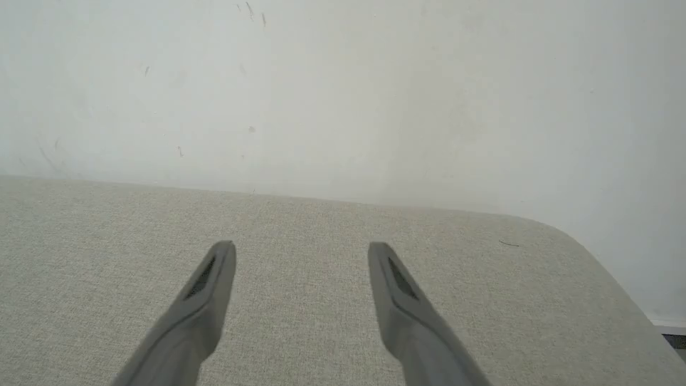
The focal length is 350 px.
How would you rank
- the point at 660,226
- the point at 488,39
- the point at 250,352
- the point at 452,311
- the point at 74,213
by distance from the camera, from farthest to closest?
1. the point at 660,226
2. the point at 488,39
3. the point at 74,213
4. the point at 452,311
5. the point at 250,352

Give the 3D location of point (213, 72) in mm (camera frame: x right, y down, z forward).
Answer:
(-180, -167, 474)

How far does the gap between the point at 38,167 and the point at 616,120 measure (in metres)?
0.906

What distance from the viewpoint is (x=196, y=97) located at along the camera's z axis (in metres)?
0.493

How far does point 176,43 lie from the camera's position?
0.455 m

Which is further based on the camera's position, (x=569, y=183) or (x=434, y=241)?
(x=569, y=183)

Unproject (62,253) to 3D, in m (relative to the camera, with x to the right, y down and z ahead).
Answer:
(-0.255, 0.055, 0.286)

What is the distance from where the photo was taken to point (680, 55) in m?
0.454

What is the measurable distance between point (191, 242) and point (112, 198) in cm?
14.9

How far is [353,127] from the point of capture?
510mm

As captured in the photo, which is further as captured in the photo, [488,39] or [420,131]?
[420,131]

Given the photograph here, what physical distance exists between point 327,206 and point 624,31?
40.6 centimetres

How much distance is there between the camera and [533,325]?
0.961ft

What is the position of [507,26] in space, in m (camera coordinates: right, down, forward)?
(0.192, -0.197, 0.441)

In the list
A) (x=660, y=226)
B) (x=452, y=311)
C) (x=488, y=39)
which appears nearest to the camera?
(x=452, y=311)

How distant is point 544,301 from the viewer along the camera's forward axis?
1.057 feet

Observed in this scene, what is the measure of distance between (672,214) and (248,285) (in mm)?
646

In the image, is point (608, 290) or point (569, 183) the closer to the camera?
point (608, 290)

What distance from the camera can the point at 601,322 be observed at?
12.28 inches

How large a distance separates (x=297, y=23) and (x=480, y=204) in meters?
0.375

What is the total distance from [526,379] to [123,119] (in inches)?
23.20

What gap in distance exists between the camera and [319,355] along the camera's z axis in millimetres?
237

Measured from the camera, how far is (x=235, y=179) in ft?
1.839
